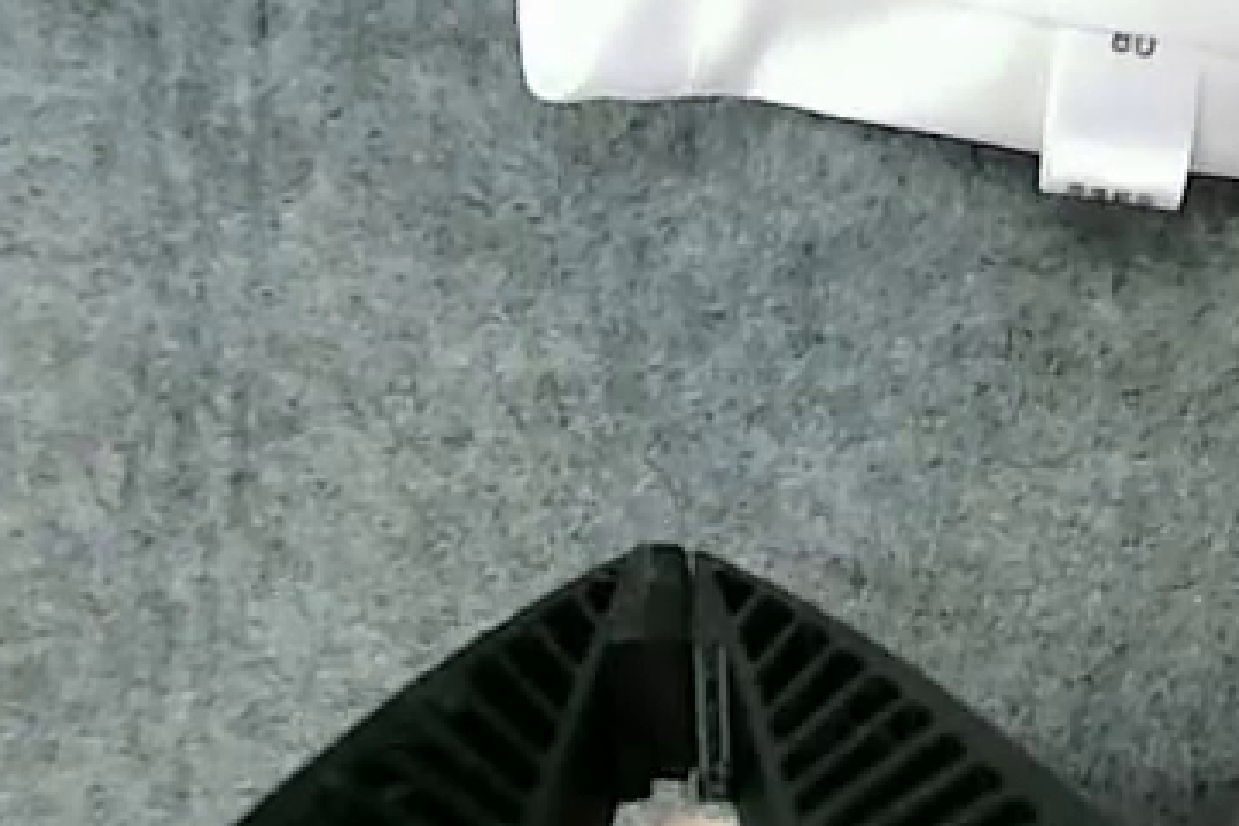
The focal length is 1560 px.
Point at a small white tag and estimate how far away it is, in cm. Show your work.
Position in the image: (1116, 125)
Edge pixels: (1111, 196), (1130, 35)
Size in the image = sqrt((1130 - 1111)^2 + (196 - 35)^2) = 162 px
Actual size ≈ 1.7 cm
Distance = focal length * actual size / size in the image = 1560 * 1.7 / 162 = 16.4 cm
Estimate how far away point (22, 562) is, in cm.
18.9
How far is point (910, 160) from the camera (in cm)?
17.2
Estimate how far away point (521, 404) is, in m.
0.180
